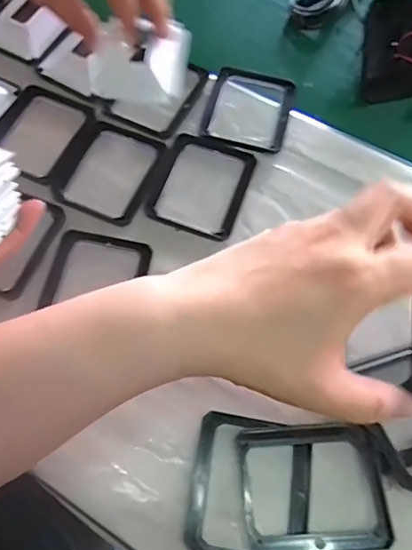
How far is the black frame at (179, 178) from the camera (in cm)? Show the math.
Edge pixels: (215, 140), (182, 230)
Actual size ≈ 7.4 cm
Size in the image = √((215 − 182)² + (230 − 140)²) = 96 px
Focal length ≈ 500 px
Distance = focal length × actual size / size in the image = 500 × 7.4 / 96 = 38.5 cm
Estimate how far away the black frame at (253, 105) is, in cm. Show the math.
Edge pixels: (208, 100), (288, 120)
Actual size ≈ 6.8 cm
Size in the image = √((288 − 208)² + (120 − 100)²) = 82 px
Distance = focal length × actual size / size in the image = 500 × 6.8 / 82 = 41.5 cm
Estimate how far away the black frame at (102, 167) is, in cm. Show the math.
Edge pixels: (125, 129), (88, 214)
Actual size ≈ 7.2 cm
Size in the image = √((125 − 88)² + (214 − 129)²) = 93 px
Distance = focal length × actual size / size in the image = 500 × 7.2 / 93 = 38.7 cm
